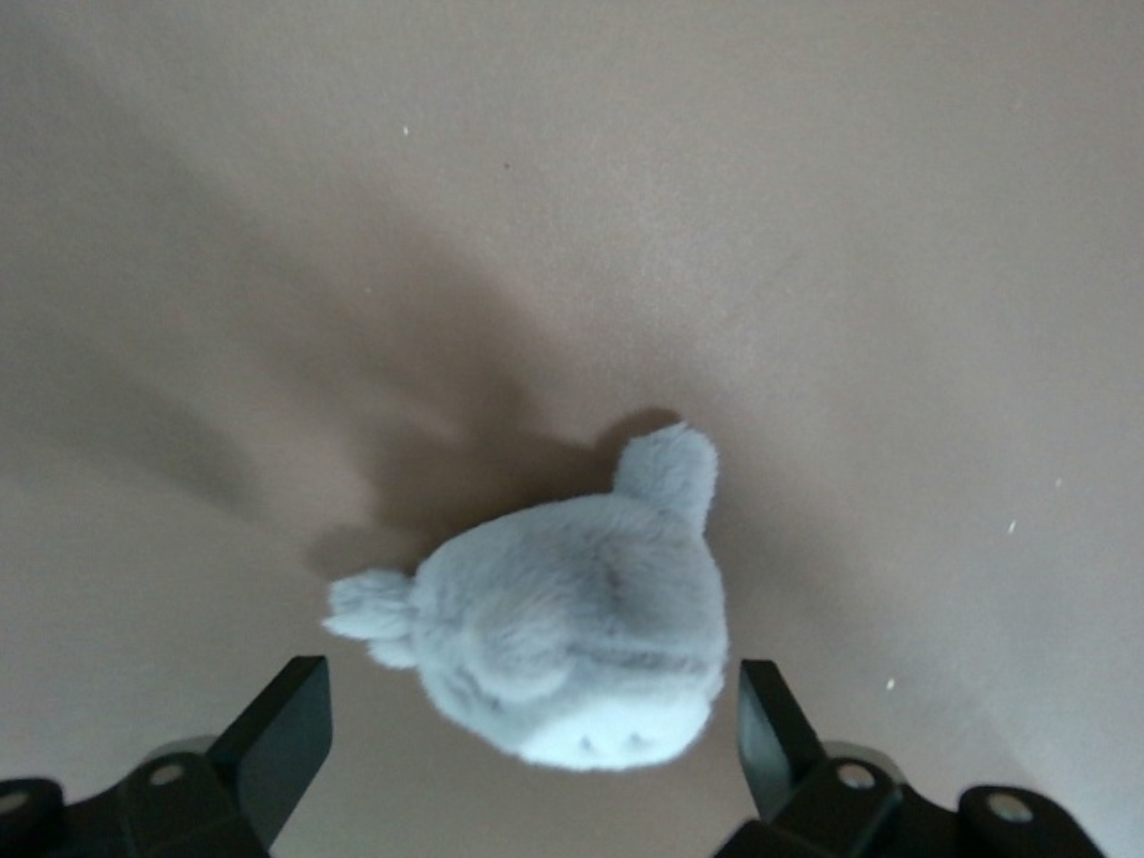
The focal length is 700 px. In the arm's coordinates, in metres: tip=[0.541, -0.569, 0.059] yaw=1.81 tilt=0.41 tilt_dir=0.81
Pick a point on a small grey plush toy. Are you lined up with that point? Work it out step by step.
Small grey plush toy: pixel (562, 630)
Where the gripper would land: (527, 671)
Offset right in the image ≈ 0.010 m
Offset up in the image ≈ 0.008 m
Image right, in the arm's axes = (cos(yaw), sin(yaw)) = (cos(1.81), sin(1.81)) = (-0.237, 0.972)
Image up, in the arm's axes = (-sin(yaw), cos(yaw)) = (-0.972, -0.237)
Move = offset right × image right + offset up × image up = 0.010 × (-0.237, 0.972) + 0.008 × (-0.972, -0.237) = (-0.010, 0.008) m
Goal = tip + move = (0.541, -0.569) + (-0.010, 0.008) = (0.531, -0.561) m
Distance to move = √((-0.010)² + 0.008²) = 0.013 m
Lined up (within 0.02 m)? 0.013 < 0.02, so yes
